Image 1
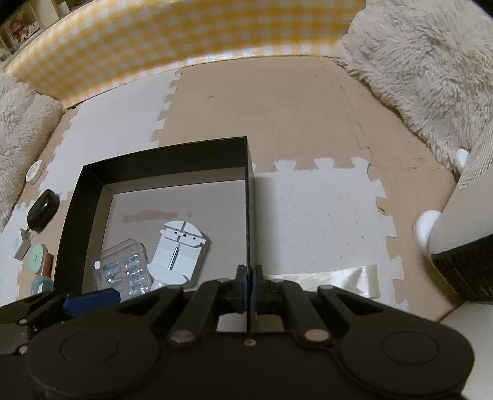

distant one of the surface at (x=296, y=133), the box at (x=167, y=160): surface at (x=296, y=133)
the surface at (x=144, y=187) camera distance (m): 0.259
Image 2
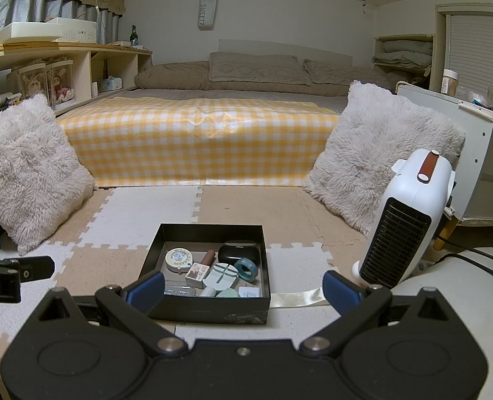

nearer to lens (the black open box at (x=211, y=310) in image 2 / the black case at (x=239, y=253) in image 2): black open box
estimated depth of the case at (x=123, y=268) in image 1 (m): 0.223
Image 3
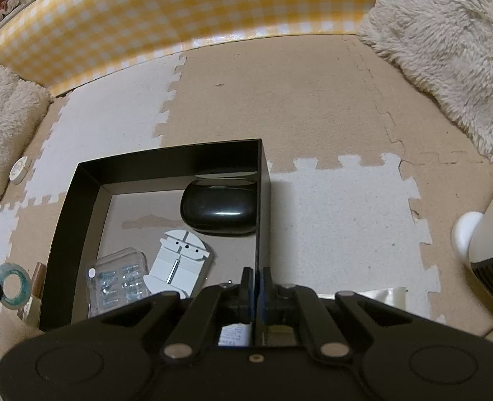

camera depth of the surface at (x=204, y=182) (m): 0.246
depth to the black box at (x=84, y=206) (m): 0.250
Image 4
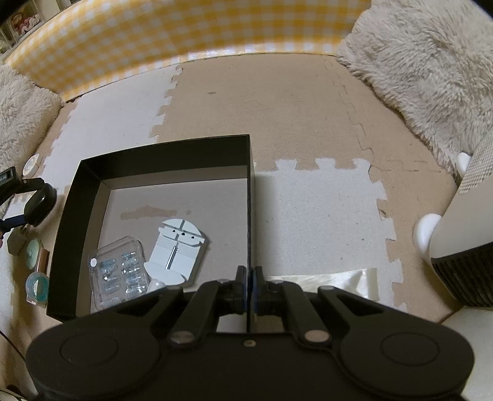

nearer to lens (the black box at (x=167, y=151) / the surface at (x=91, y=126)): black box at (x=167, y=151)
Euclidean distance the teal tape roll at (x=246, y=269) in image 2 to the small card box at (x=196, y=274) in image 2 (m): 0.091
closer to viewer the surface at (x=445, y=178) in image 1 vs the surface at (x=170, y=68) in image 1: surface at (x=445, y=178) in image 1
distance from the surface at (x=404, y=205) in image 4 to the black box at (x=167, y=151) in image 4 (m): 0.266
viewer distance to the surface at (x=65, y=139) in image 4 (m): 0.338
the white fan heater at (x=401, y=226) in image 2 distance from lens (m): 0.300
